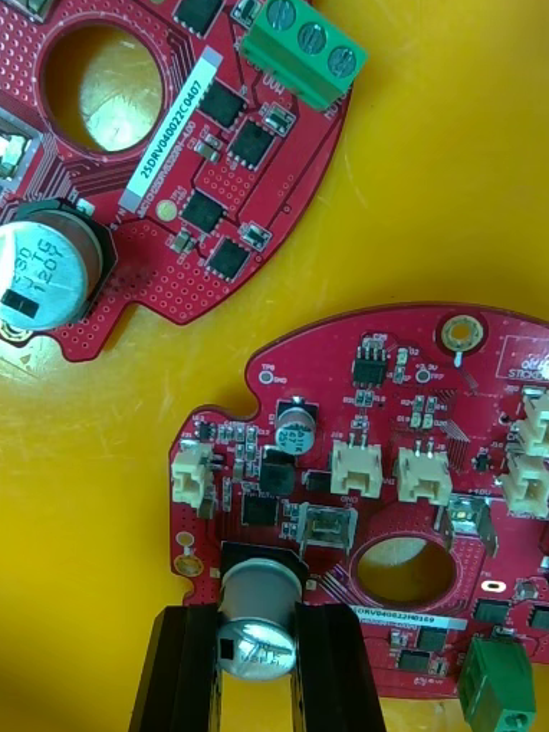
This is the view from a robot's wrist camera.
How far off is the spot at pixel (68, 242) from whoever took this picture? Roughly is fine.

8 cm.

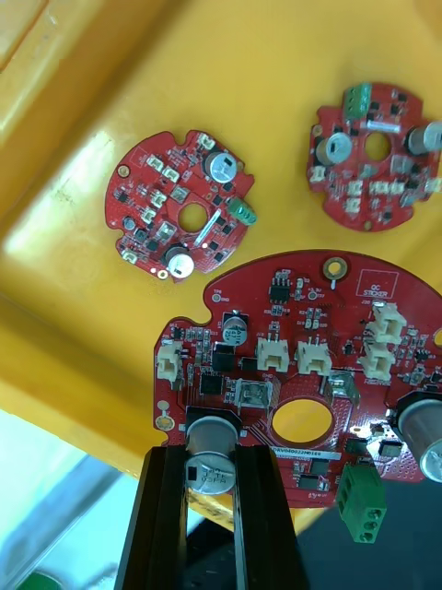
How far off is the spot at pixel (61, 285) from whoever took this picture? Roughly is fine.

24 cm.

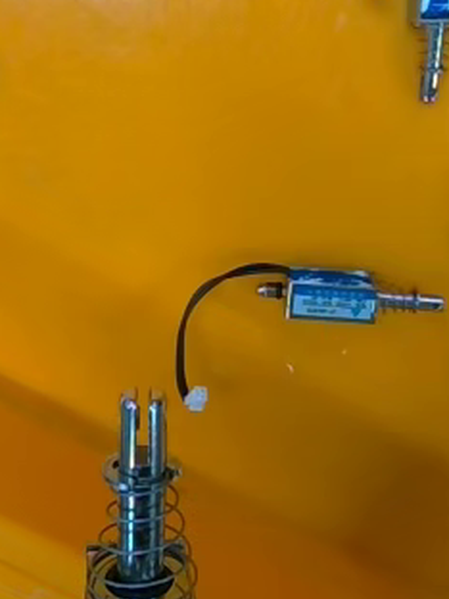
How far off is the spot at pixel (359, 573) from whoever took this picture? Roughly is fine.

30 cm.

